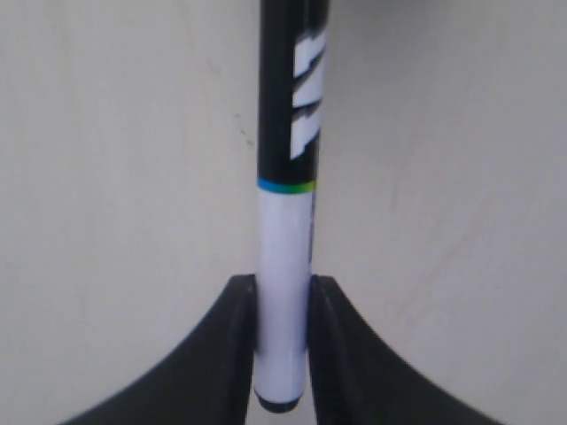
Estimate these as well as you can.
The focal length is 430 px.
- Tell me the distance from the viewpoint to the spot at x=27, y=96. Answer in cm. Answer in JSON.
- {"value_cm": 17.7}
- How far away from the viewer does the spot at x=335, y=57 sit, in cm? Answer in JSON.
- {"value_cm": 14.0}
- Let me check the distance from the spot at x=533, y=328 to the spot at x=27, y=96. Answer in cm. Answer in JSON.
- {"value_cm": 21.6}
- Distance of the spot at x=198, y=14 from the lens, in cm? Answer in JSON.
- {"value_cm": 14.5}
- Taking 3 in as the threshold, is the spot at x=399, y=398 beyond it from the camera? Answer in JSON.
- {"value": false}
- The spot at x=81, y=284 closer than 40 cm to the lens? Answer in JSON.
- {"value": true}
